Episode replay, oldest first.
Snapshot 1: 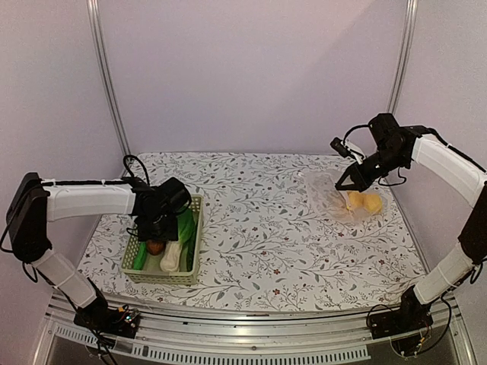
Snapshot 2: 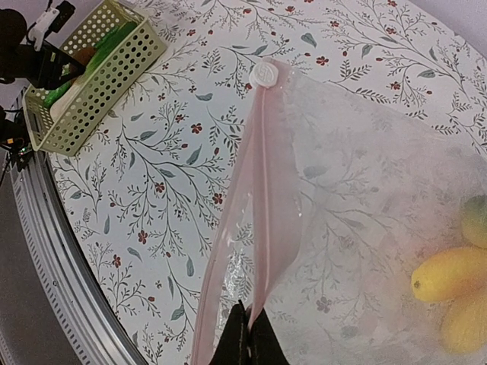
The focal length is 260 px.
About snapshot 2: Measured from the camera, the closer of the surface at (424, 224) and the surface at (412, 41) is the surface at (424, 224).
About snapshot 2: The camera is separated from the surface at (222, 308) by 0.287 m.
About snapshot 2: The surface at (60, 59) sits 0.307 m from the camera.
